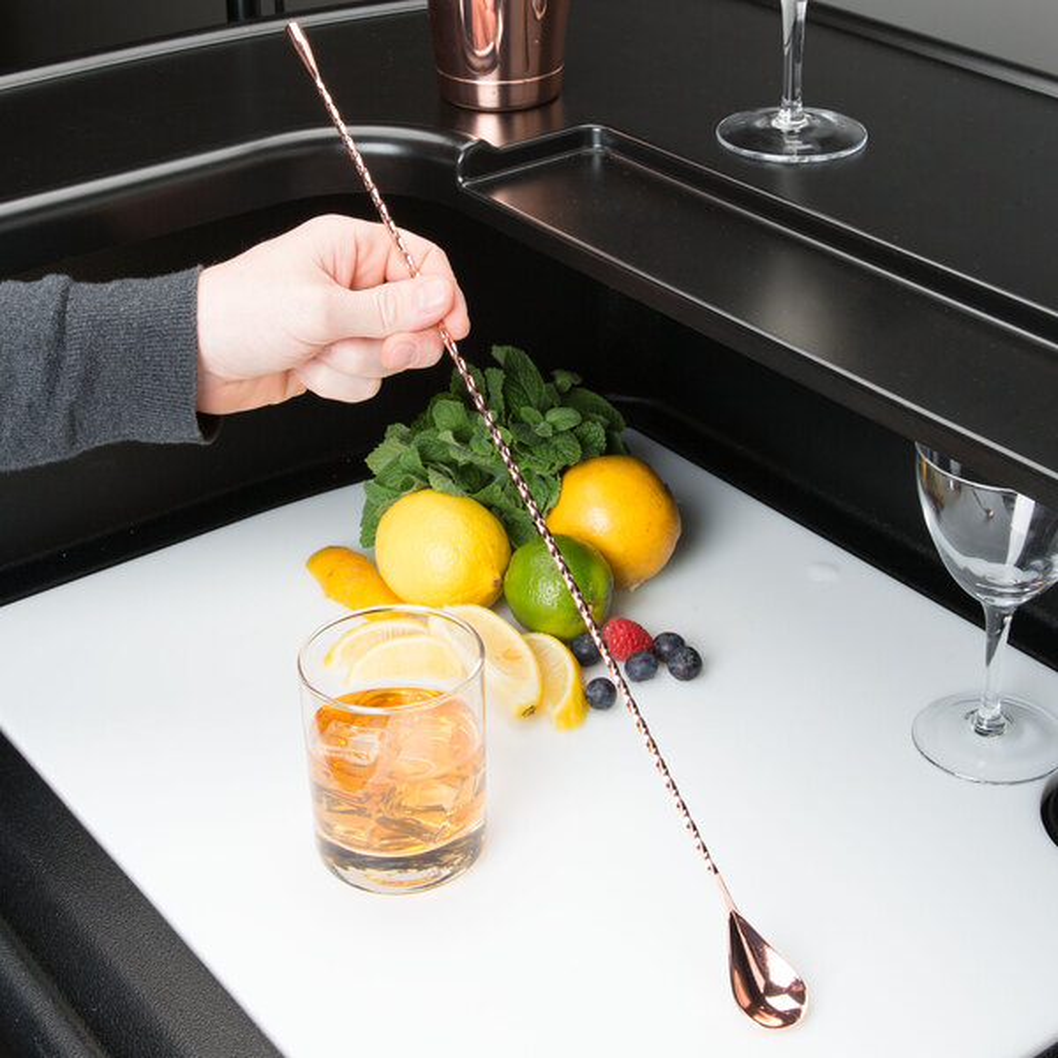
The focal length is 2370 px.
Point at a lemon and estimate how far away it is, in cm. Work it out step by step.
Pixel: (619, 515)
Endpoints: (570, 468), (667, 561)
Size in the image = sqrt((667 - 570)^2 + (561 - 468)^2) = 134 px
Actual size: about 6.4 cm
Distance = focal length * actual size / size in the image = 2370 * 6.4 / 134 = 113.2 cm
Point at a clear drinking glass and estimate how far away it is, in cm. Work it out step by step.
Pixel: (394, 745)
Endpoints: (390, 607), (401, 889)
Size in the image = sqrt((401 - 390)^2 + (889 - 607)^2) = 282 px
Actual size: about 11.4 cm
Distance = focal length * actual size / size in the image = 2370 * 11.4 / 282 = 95.8 cm
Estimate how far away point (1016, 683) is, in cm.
108.6
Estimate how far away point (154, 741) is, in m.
1.050
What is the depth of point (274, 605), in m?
1.141
